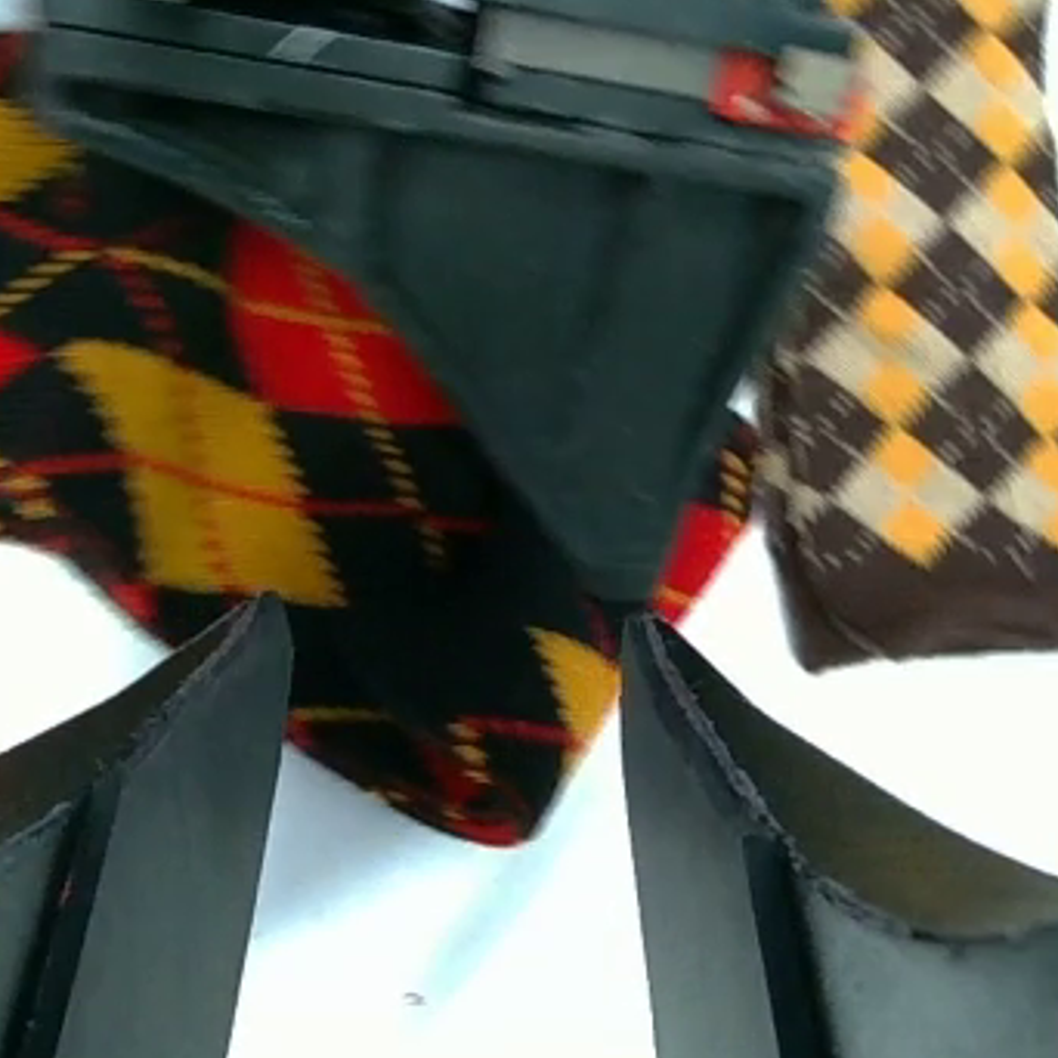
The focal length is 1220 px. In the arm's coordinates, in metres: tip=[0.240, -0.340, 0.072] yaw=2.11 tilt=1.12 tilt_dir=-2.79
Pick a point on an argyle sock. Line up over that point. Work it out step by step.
Argyle sock: pixel (932, 468)
Where the gripper would land: (349, 660)
Error right in the image ≈ 0.115 m
Error up in the image ≈ 0.042 m
Image right, in the arm's axes = (cos(yaw), sin(yaw)) = (cos(2.11), sin(2.11)) = (-0.513, 0.858)
Image up, in the arm's axes = (-sin(yaw), cos(yaw)) = (-0.858, -0.513)
Move = error right × image right + error up × image up = 0.115 × (-0.513, 0.858) + 0.042 × (-0.858, -0.513) = (-0.095, 0.077) m
Target = tip + move = (0.240, -0.340) + (-0.095, 0.077) = (0.145, -0.263) m
Distance to move = √((-0.095)² + 0.077²) = 0.122 m
Lined up before the move (within 0.02 m)? 0.122 ≥ 0.02, so no
